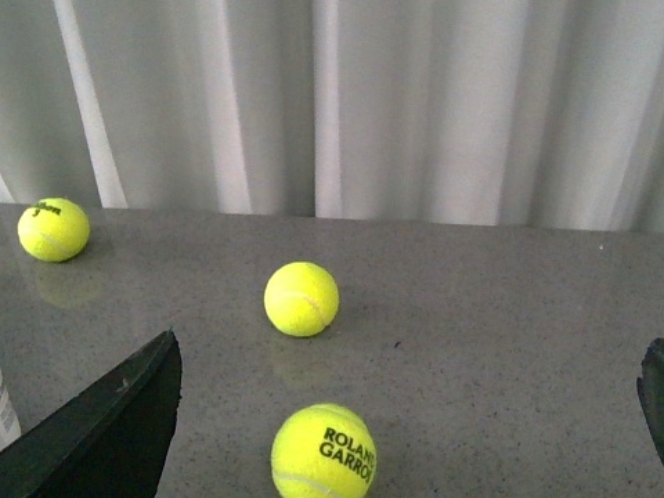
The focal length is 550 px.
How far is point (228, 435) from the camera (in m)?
0.405
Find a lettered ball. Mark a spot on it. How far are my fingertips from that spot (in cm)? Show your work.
Where the fingertips would meet: pixel (399, 350), depth: about 10.0 cm
Lettered ball: pixel (323, 458), depth: about 31.9 cm
Forward = object depth - fingertip depth = 31.9 - 10.0 = 21.9 cm
Right of the fingertips: about -2.7 cm
Down from the fingertips: about 11.2 cm
Distance = sqrt(forward^2 + right^2 + down^2) = sqrt(21.9^2 + (-2.7)^2 + 11.2^2) = 24.7 cm
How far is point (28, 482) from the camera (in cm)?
6.4
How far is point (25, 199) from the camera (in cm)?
70.8
